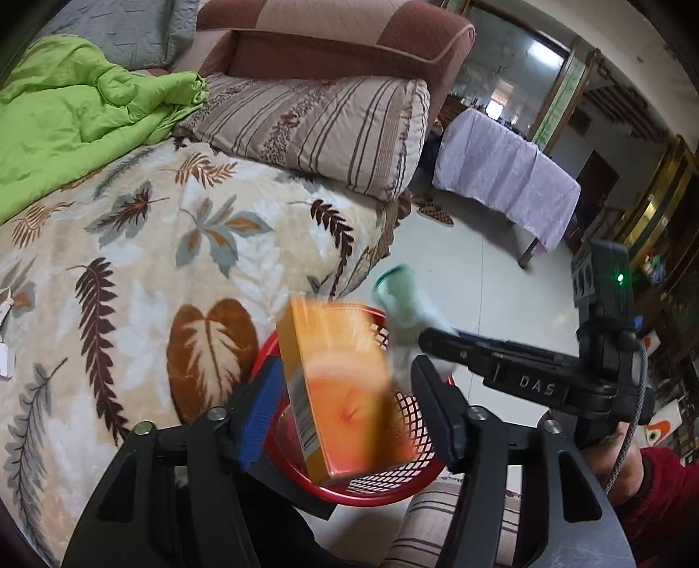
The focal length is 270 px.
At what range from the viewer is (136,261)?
0.24m

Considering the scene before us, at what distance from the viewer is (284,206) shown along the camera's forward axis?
0.40m

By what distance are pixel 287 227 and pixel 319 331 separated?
0.28 meters

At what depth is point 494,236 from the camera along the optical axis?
1820mm

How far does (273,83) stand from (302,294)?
2.234 ft

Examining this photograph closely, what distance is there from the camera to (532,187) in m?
1.36

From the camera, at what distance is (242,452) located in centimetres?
6.4

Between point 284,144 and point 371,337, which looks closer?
point 371,337

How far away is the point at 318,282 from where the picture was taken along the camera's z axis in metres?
0.36

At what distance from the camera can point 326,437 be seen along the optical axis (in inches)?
3.70

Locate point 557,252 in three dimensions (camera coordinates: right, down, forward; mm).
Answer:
(2345, -434, 2318)

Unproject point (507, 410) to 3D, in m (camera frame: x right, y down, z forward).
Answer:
(0.587, 0.441, 0.795)

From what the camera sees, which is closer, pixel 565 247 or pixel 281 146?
pixel 281 146

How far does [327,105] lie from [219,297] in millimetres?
488

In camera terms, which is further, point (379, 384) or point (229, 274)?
point (229, 274)

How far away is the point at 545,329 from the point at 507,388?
1531mm

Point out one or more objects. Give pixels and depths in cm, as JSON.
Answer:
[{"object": "red basket", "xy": [406, 471], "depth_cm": 20.8}, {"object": "bed", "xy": [130, 261], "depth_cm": 24.1}]

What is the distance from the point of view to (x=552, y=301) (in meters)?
1.49
